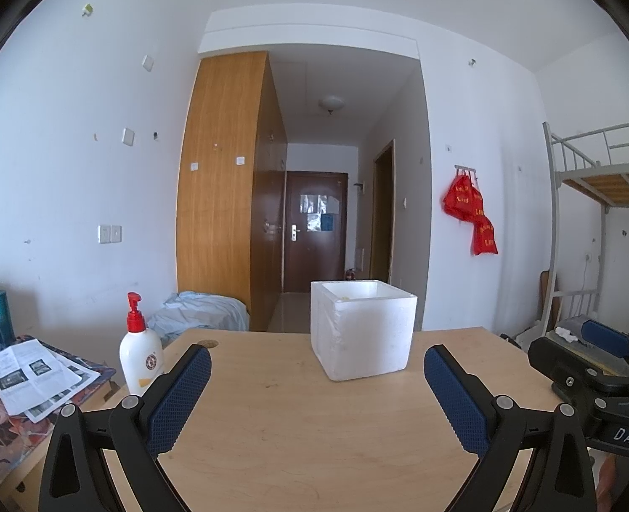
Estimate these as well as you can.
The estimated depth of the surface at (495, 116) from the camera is 5 feet.
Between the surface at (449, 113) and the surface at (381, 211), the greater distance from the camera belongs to the surface at (381, 211).
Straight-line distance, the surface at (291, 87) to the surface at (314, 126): 4 feet.
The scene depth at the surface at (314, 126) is 11 feet.
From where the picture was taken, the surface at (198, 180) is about 6 feet away.
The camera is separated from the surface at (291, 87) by 7 feet.
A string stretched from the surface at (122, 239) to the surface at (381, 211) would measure 9 feet.
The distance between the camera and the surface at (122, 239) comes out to 4 feet.
